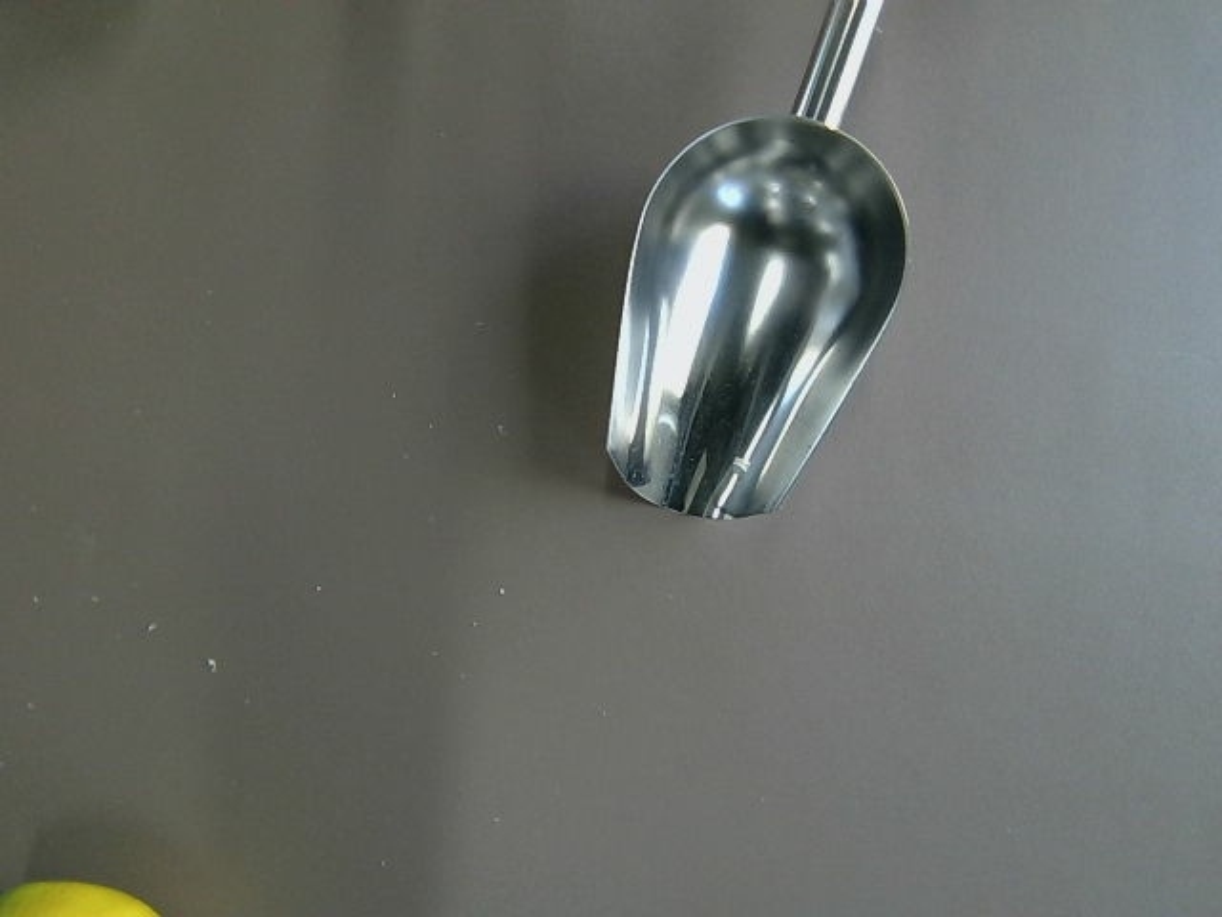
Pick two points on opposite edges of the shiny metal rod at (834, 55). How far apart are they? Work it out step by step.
Actual size ~ 1.7 cm
Edges: (815, 49), (860, 65)
Size in pixels = sqrt((860 - 815)**2 + (65 - 49)**2) = 48 px
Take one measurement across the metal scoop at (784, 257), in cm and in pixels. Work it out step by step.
Actual size ~ 9.5 cm
Edges: (639, 231), (900, 278)
Size in pixels = sqrt((900 - 639)**2 + (278 - 231)**2) = 265 px
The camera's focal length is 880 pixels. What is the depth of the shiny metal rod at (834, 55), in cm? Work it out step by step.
Distance from the camera = focal length * actual size / size in pixels = 880 * 1.7 / 48 = 31.2 cm
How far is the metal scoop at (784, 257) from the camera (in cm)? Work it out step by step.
Distance from the camera = focal length * actual size / size in pixels = 880 * 9.5 / 265 = 31.5 cm
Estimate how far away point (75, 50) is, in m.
0.35
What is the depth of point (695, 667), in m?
0.34
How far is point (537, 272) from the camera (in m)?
0.35
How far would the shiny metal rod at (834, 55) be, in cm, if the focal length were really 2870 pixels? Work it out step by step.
Distance from the camera = focal length * actual size / size in pixels = 2870 * 1.7 / 48 = 101.6 cm
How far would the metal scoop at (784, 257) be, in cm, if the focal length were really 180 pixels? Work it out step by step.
Distance from the camera = focal length * actual size / size in pixels = 180 * 9.5 / 265 = 6.5 cm
